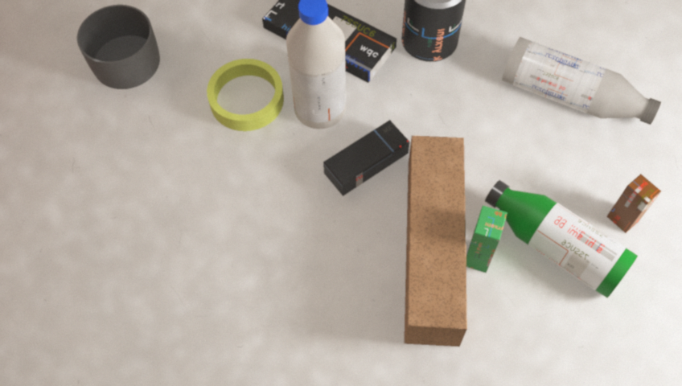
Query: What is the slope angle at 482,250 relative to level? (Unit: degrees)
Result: 90
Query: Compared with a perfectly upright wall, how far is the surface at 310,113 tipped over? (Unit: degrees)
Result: 0
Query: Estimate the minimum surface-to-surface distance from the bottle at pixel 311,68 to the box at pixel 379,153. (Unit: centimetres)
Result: 5
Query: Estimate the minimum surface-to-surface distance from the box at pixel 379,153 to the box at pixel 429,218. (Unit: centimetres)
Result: 1
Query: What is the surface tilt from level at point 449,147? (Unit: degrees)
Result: 0
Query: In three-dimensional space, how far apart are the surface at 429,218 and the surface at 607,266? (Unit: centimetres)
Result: 19
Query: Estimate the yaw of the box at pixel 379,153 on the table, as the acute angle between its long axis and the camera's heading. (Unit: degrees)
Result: 55
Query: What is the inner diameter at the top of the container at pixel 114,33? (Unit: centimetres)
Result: 9
